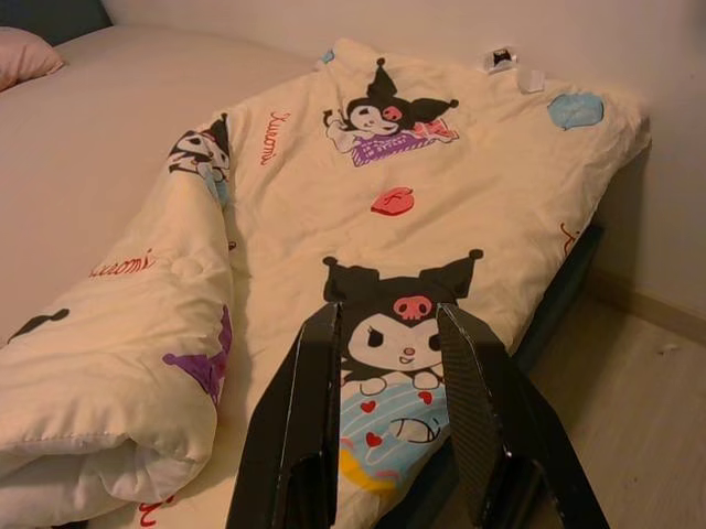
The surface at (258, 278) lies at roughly six hundred one millimetres from the camera.
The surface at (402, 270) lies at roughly five hundred sixty-two millimetres from the camera.
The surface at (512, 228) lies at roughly five hundred eighty-three millimetres from the camera.
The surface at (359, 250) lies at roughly six hundred twelve millimetres from the camera.
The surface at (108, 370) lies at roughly three hundred eighty millimetres from the camera.
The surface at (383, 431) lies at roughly four hundred eight millimetres from the camera.
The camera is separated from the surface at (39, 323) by four hundred eighty-one millimetres.
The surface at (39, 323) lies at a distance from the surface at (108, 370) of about one hundred sixty-seven millimetres.
